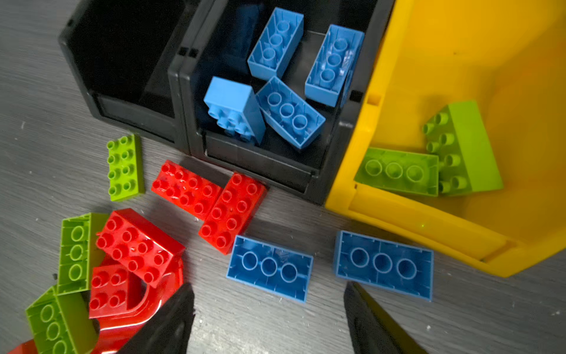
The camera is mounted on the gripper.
Question: If a robot used the lime green lego at (455, 130)'s position as its estimate of where the blue rectangular studded plastic brick at (268, 267) is, which way would that estimate be off in the image, right or left?
Answer: Right.

Question: If the photo is flipped horizontally, on which side of the blue rectangular studded plastic brick at (268, 267) would the lime green lego at (455, 130) appear: right or left?
Answer: Left.

Question: If an object sitting exactly at the photo's centre swapped places with the yellow bin at (484, 50), which way would that object move, left or right?
Answer: Right.

Question: If air were blown at the yellow bin at (484, 50) from the outside inward toward the photo's middle, which way would the yellow bin at (484, 50) be pushed, right or left?
Answer: Left.

